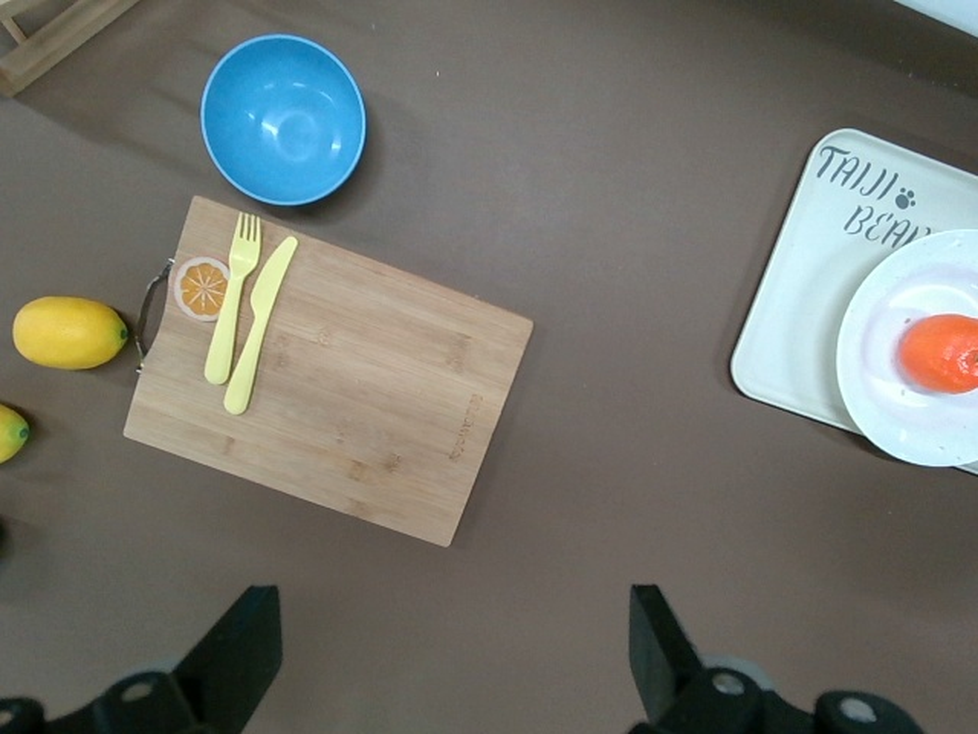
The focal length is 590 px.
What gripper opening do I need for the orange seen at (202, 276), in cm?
The orange seen at (202, 276): about 4.6 cm.
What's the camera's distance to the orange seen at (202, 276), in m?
Estimated at 0.538 m.
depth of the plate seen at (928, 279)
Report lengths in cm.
Around 57.4 cm.
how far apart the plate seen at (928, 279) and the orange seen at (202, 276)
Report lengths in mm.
Around 692 mm.
